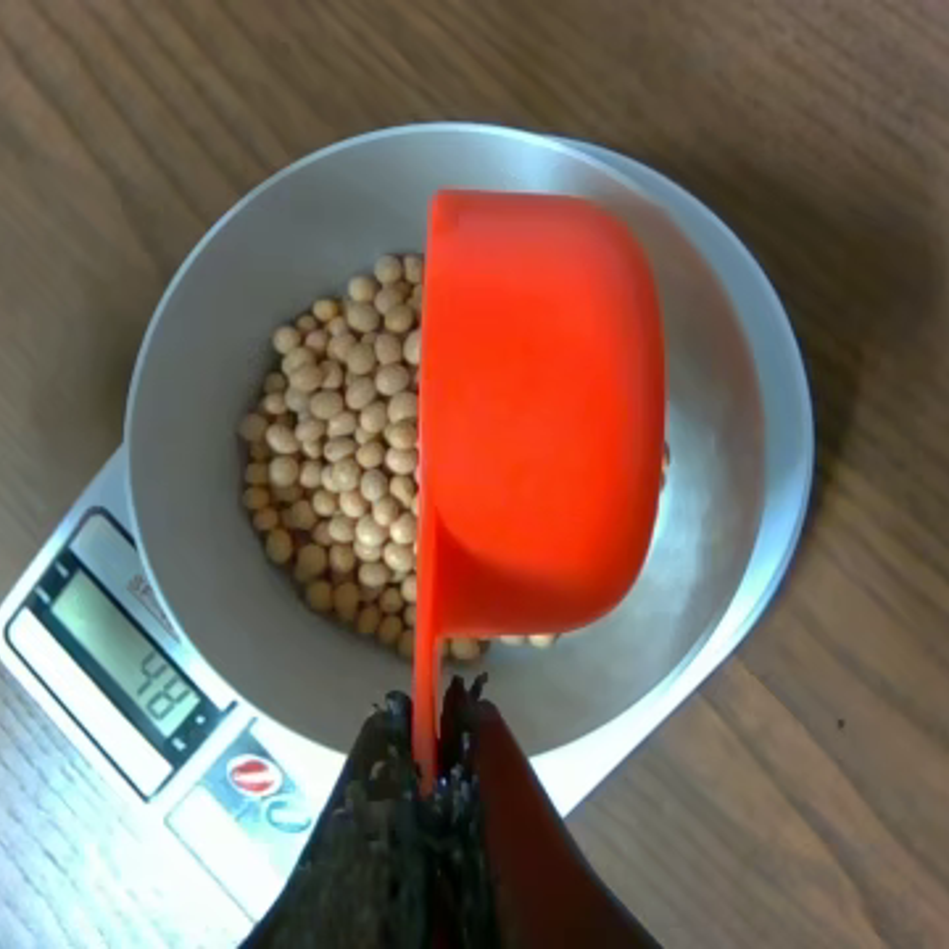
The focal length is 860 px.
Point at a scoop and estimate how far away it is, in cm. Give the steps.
Pixel: (541, 317)
Endpoints: (420, 488), (654, 494)
Span in the image = √((654 - 420)² + (494 - 488)²) = 234 px
Actual span ≈ 2.6 cm
Depth = focal length × actual span / span in the image = 860 × 2.6 / 234 = 9.6 cm
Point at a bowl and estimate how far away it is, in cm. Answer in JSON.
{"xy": [338, 212], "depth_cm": 17.4}
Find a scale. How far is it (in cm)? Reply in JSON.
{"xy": [225, 778], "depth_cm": 23.3}
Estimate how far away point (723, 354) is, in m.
0.15
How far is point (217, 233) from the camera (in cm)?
16.4
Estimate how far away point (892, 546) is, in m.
0.21
